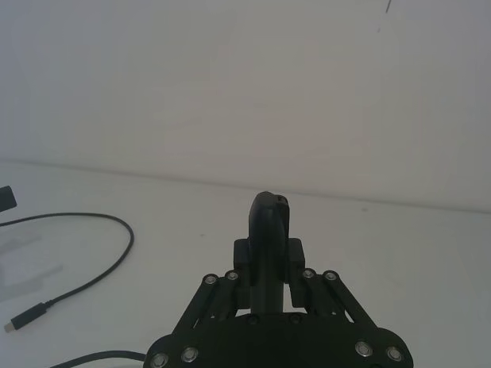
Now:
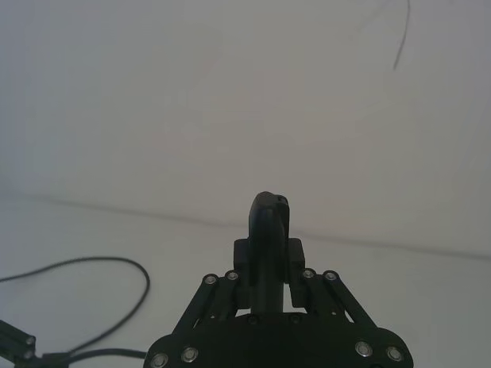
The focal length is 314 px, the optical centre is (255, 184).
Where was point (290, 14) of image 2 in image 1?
out of view
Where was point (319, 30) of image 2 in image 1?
out of view
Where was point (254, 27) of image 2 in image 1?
out of view
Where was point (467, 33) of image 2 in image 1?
out of view
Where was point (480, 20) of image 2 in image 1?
out of view
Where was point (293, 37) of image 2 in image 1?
out of view
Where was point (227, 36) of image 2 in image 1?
out of view
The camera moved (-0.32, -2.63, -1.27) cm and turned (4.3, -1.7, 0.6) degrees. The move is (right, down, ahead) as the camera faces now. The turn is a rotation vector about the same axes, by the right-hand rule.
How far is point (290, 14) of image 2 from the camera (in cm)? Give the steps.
In image 1: out of view, so can't triangulate
Estimated depth ≈ 32.9 cm
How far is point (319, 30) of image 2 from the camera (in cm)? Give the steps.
In image 1: out of view, so can't triangulate
Estimated depth ≈ 33.1 cm
